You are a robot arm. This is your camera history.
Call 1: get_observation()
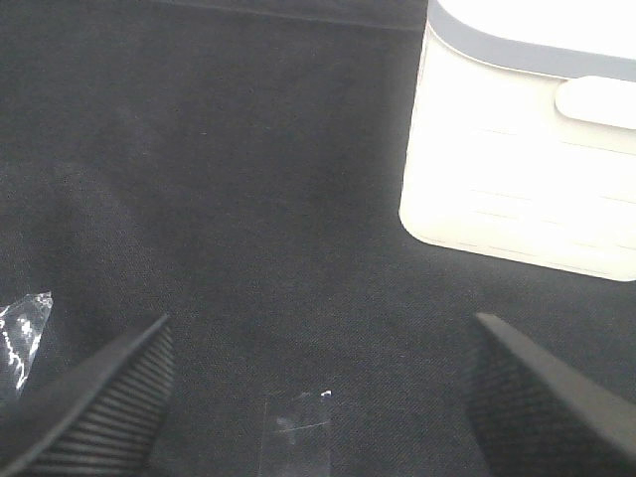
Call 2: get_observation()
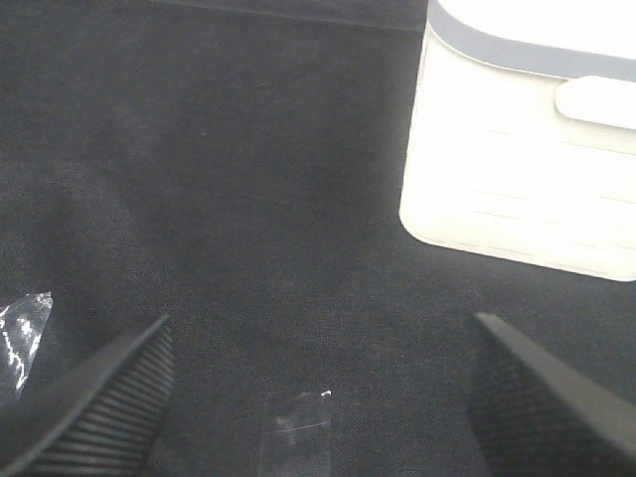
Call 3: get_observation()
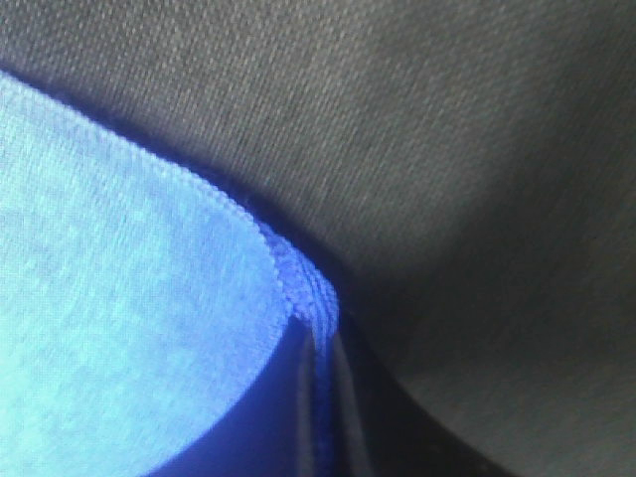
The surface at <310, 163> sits 4 inches from the camera.
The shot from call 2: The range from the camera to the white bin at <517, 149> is 13 inches.
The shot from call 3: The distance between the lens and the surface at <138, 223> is 5 inches.
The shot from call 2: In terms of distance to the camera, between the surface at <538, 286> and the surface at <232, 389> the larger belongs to the surface at <538, 286>.
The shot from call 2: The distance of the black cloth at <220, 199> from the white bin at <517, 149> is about 10 inches.
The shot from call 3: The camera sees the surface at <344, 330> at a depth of 4 inches.
